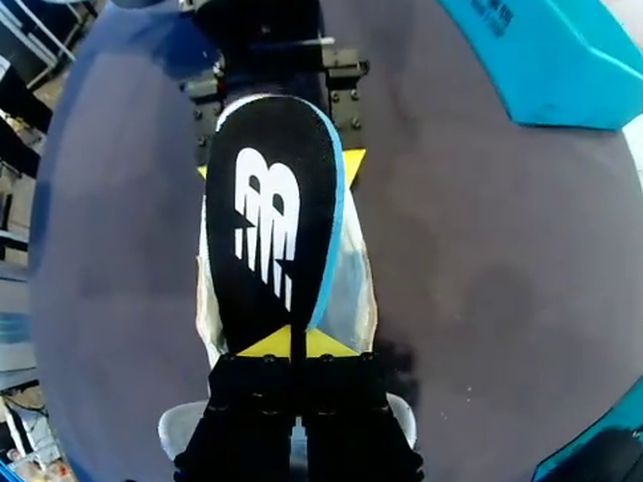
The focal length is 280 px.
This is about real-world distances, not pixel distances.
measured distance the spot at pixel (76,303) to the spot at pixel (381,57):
43.8 centimeters
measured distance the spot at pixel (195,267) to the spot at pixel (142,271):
6.0 centimeters
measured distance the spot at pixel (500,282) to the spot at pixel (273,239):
21.2 centimeters
